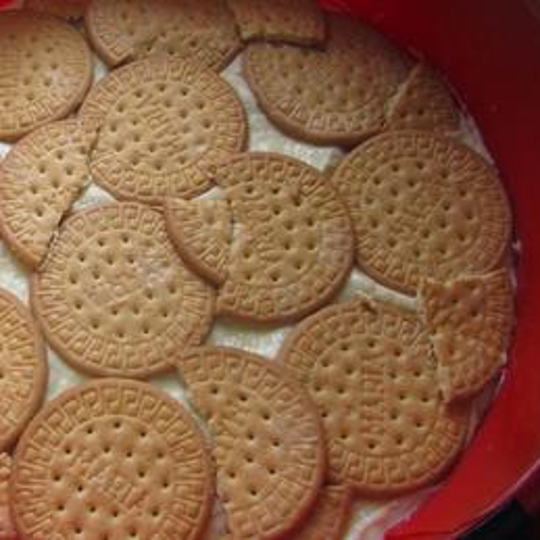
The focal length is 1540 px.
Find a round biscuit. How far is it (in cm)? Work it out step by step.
Pixel: (376, 397)
Edge pixels: (330, 307), (422, 484)
Size in pixels = √((422 − 330)² + (484 − 307)²) = 199 px
Actual size ≈ 6.4 cm
Distance from the camera = focal length × actual size / size in pixels = 1540 × 6.4 / 199 = 49.5 cm
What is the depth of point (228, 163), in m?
0.529
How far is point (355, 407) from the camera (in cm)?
49.3
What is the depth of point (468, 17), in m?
0.529
